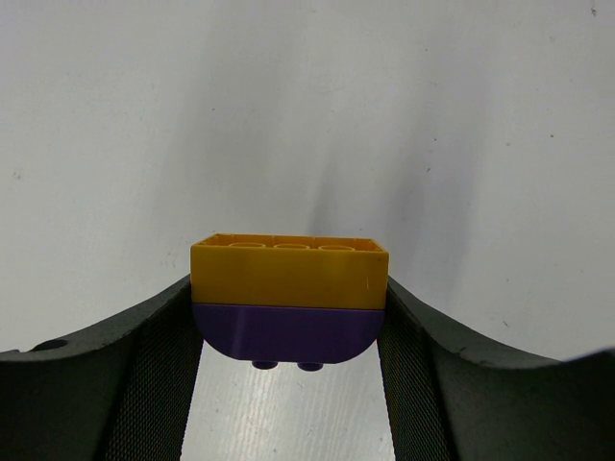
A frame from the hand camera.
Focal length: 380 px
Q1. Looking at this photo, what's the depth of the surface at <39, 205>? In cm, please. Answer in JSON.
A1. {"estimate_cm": 33.4}

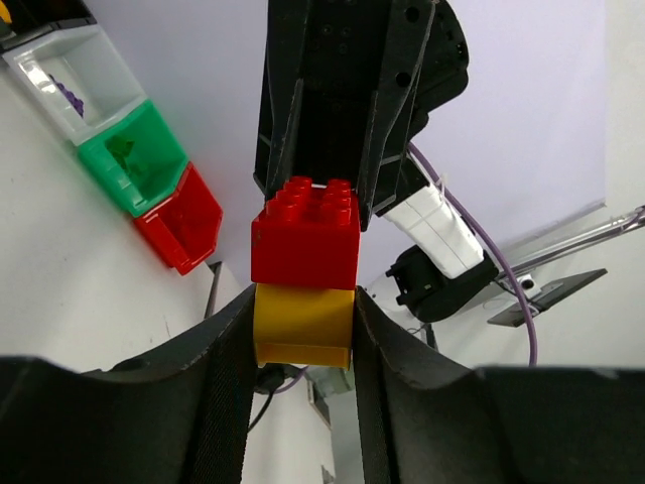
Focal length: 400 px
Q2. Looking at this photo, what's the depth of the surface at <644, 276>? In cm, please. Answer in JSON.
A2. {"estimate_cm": 110.2}

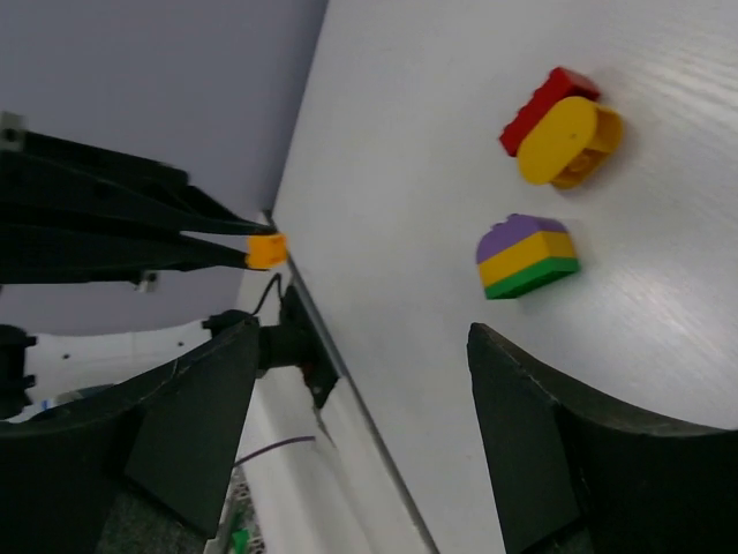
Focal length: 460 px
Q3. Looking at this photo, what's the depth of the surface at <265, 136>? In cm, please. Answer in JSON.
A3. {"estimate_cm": 76.6}

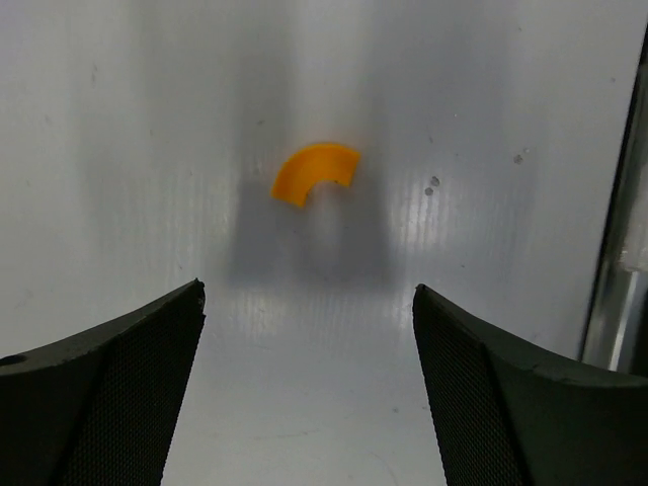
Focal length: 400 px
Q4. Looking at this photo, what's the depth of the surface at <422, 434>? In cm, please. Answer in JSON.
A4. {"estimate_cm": 21.0}

